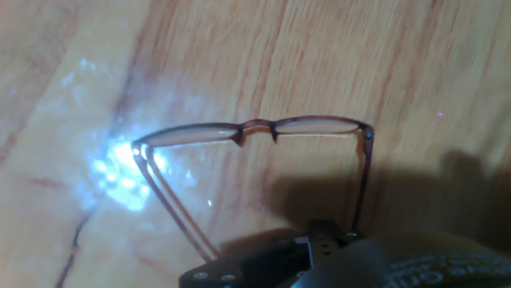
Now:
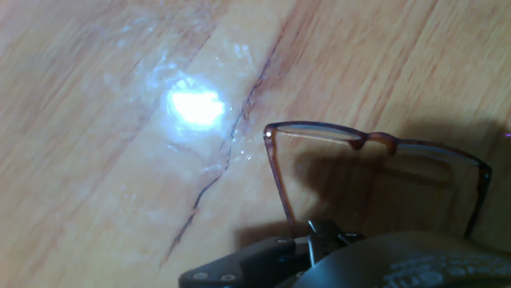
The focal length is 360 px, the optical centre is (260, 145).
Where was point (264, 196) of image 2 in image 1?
[153, 218]
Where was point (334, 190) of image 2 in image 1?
[228, 195]
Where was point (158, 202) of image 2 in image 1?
[32, 251]
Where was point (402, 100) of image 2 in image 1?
[277, 90]
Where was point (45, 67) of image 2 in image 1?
out of view
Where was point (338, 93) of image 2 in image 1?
[211, 94]
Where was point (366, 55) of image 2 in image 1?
[233, 52]
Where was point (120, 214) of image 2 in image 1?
out of view
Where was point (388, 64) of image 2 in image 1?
[256, 57]
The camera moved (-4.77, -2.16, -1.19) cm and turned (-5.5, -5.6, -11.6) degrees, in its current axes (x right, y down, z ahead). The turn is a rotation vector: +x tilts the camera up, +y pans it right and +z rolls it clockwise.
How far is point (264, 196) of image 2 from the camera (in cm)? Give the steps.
Match in image 1: (153, 218)
Lens distortion: small
With the camera's turn undone = (153, 218) rotated by (5.5, 5.6, 11.6) degrees = (183, 163)
Shift in x = 183 − 264 = -81 px
Pixels from centre = 183 − 260 = -77 px
Depth = (focal length × move right − pixels from centre × move ahead) / shift = (360 × (-4.77) − (-77) × (-1.19)) / (-81) = (-1717.2 − 91.63) / (-81) = -1808.83 / (-81) = 22.3 cm
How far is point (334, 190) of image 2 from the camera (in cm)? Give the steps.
Match in image 1: (228, 195)
Lens distortion: small
With the camera's turn undone = (228, 195) rotated by (5.5, 5.6, 11.6) degrees = (257, 156)
Shift in x = 257 − 334 = -77 px
Pixels from centre = 257 − 260 = -3 px
Depth = (focal length × move right − pixels from centre × move ahead) / shift = (360 × (-4.77) − (-3) × (-1.19)) / (-77) = (-1717.2 − 3.57) / (-77) = -1720.77 / (-77) = 22.3 cm
